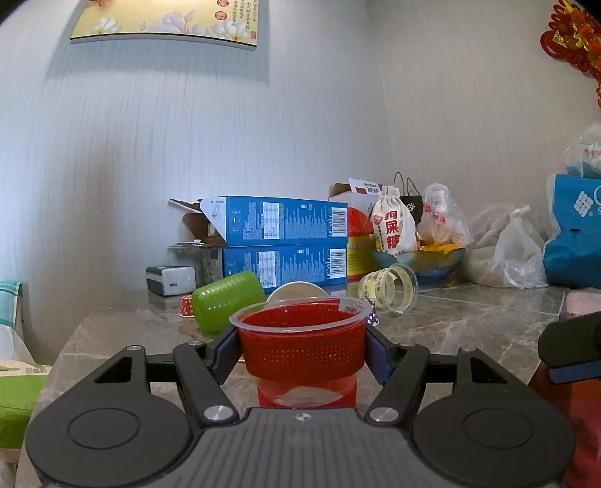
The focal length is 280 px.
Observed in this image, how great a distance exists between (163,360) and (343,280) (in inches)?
23.90

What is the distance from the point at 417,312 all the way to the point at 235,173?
0.650 metres

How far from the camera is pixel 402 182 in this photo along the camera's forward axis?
1108 mm

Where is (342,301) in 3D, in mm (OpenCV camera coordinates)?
(25, 21, 165)

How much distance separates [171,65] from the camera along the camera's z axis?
25.15 inches

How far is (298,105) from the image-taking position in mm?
890

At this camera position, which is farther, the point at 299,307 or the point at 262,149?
the point at 262,149

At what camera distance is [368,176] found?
1.083 m

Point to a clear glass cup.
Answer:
(391, 293)

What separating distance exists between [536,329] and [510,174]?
755 mm

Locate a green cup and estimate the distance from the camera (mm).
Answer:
(229,300), 328 mm

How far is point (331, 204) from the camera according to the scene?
65.3 cm

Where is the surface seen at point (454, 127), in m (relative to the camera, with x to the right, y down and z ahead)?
(0.601, -0.543, 0.879)

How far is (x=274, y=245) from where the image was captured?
58.3cm

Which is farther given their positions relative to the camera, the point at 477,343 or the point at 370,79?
the point at 370,79

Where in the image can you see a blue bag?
[575,232]

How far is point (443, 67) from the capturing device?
838mm

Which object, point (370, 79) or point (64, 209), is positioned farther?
point (370, 79)

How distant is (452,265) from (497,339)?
1.199ft

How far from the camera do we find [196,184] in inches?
28.83

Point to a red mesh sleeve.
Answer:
(302, 349)
